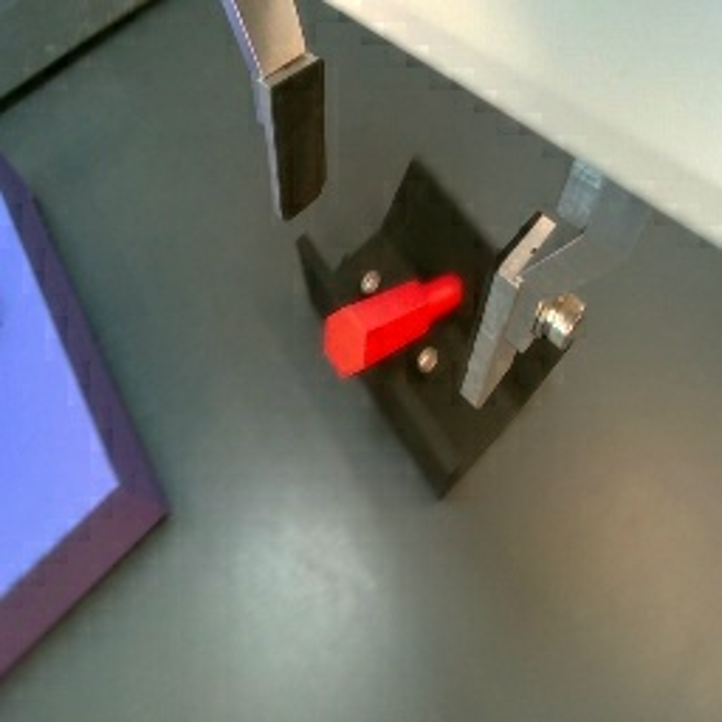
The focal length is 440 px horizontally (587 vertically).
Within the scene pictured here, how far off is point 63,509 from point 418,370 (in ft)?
0.592

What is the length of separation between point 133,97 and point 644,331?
0.384 metres

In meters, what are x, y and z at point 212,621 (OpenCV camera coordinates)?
(-0.071, 0.099, 0.224)

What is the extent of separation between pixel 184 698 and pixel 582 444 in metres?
0.227

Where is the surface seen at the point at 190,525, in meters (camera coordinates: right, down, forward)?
(-0.088, 0.066, 0.240)

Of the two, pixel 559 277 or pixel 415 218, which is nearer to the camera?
pixel 559 277

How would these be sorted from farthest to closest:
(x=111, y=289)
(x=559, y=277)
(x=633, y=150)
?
(x=111, y=289) → (x=559, y=277) → (x=633, y=150)

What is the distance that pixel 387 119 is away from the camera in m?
0.320

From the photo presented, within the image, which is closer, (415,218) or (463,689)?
(463,689)

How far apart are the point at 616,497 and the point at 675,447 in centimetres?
4.1

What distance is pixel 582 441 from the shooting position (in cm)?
23.9

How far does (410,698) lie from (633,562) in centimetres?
12.2

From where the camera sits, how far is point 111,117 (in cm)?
34.2

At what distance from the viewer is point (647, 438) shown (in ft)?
0.776

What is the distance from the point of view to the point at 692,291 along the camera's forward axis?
0.856 ft

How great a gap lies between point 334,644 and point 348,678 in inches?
0.52

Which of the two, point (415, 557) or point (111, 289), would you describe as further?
point (111, 289)

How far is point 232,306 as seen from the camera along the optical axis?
28.1 centimetres

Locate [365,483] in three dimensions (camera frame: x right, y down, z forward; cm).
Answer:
(0.7, 4.9, 24.0)

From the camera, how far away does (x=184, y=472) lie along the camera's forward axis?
0.819 ft

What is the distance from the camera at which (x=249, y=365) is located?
0.877 ft

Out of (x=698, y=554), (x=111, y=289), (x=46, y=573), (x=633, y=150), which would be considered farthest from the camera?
(x=111, y=289)

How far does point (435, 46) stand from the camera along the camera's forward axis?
7.8 cm
